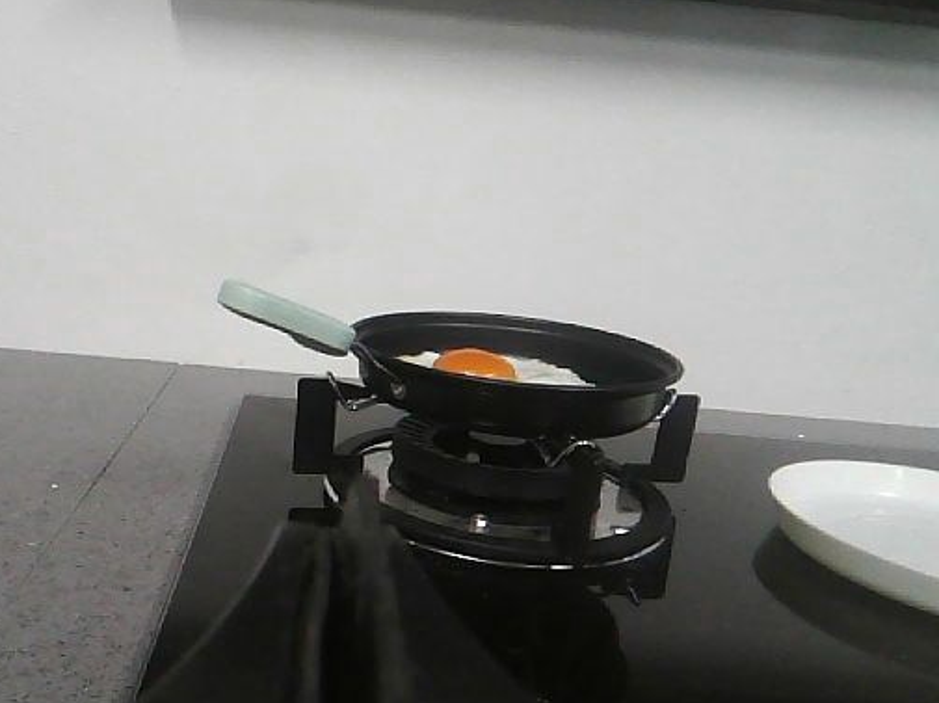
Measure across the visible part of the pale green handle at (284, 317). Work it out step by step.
Physical span ≈ 6.4 cm
Opposite edges: (218, 291), (353, 345)
Span in the image = √((353 − 218)² + (345 − 291)²) = 145 px
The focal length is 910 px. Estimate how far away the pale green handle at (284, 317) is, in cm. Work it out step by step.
Depth = focal length × physical span / span in the image = 910 × 6.4 / 145 = 40.2 cm
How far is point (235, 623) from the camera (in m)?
0.10
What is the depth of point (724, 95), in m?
0.70
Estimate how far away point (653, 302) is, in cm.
74.3
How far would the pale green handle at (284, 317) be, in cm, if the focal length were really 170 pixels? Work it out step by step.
Depth = focal length × physical span / span in the image = 170 × 6.4 / 145 = 7.5 cm
